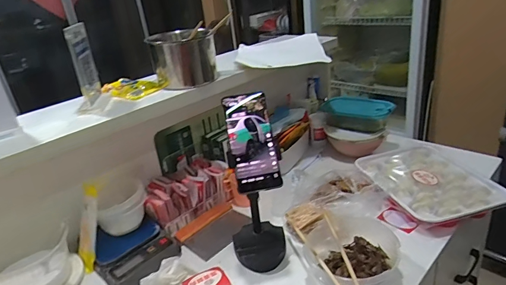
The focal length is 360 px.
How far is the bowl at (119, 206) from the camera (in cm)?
77.4
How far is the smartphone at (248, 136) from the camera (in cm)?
58.8
